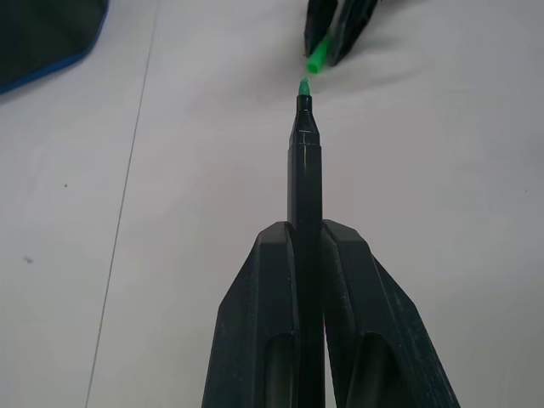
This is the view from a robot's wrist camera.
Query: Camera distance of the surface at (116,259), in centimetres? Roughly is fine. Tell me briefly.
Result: 25 centimeters or so.
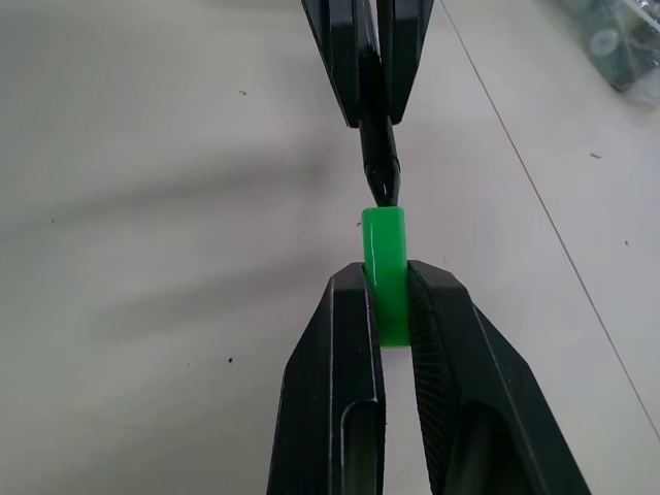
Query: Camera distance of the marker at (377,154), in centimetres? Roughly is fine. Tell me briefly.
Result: 12 centimeters or so.
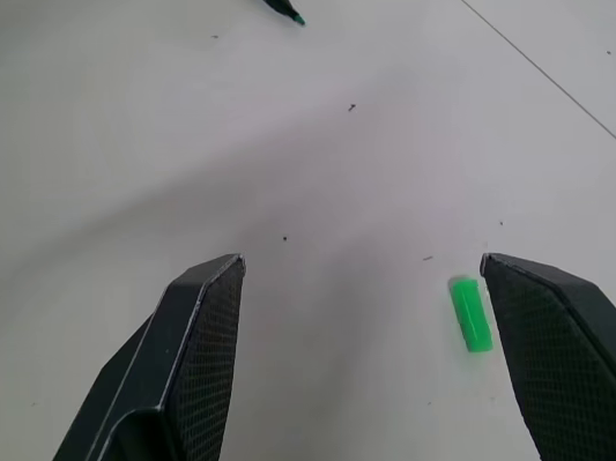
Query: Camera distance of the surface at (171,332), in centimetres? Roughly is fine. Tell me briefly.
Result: 7 centimeters or so.
